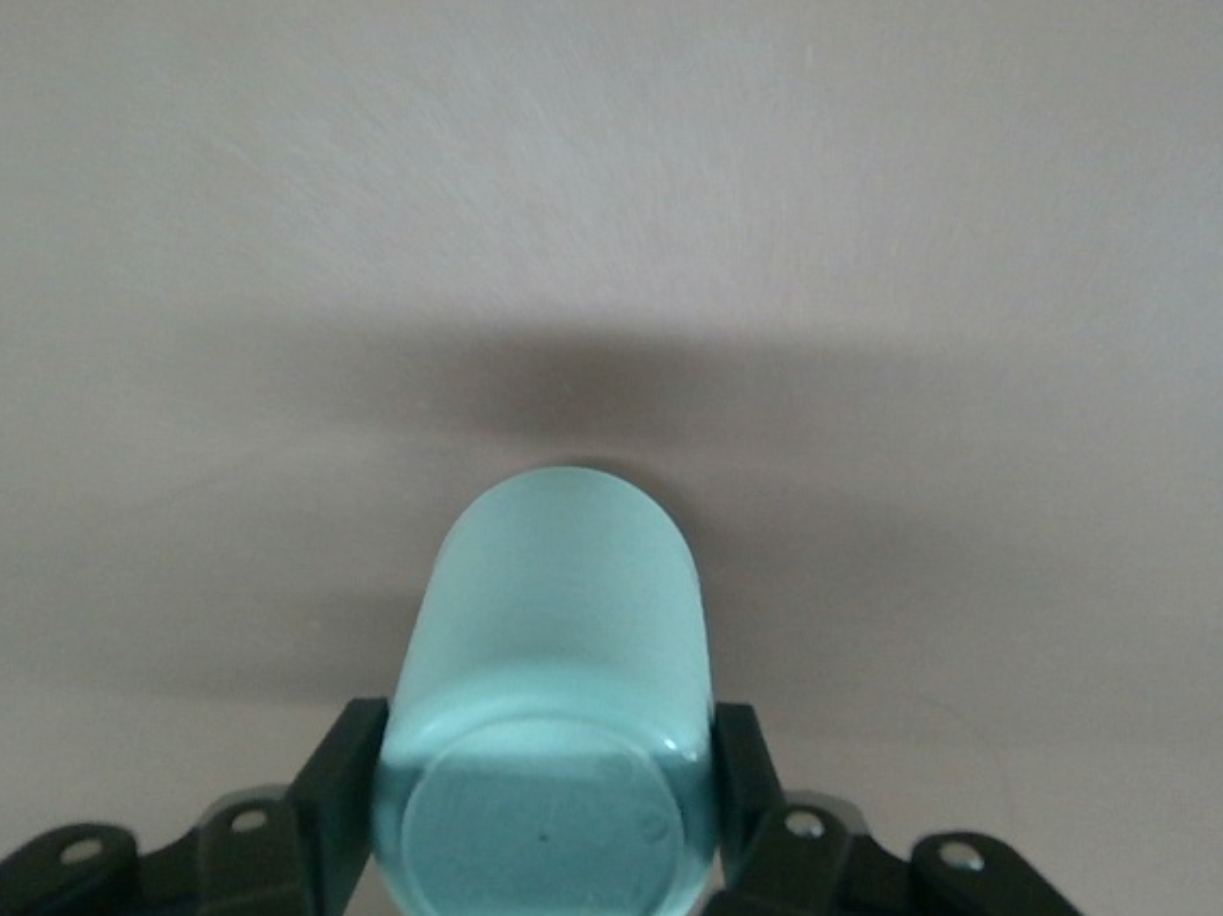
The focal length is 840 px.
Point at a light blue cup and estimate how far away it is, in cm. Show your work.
Location: (547, 805)
Opposite edges: (392, 711), (710, 711)
Apparent span = 710 − 392 = 318 px
True span ≈ 5.2 cm
Distance from the camera = focal length × true span / apparent span = 840 × 5.2 / 318 = 13.7 cm
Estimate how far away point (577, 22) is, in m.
0.22
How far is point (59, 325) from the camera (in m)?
0.23
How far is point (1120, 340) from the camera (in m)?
0.24
